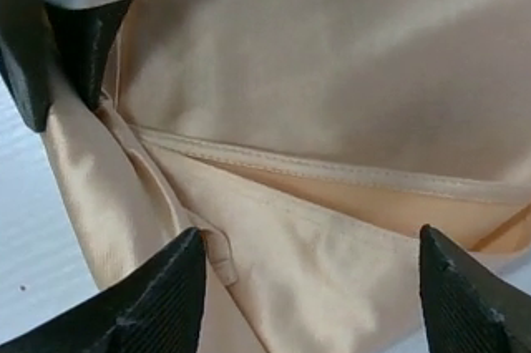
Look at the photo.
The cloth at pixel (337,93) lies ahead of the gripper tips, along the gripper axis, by 0.105m.
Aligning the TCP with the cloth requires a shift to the right.
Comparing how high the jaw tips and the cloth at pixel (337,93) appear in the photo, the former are lower.
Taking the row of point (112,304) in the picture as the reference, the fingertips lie above it.
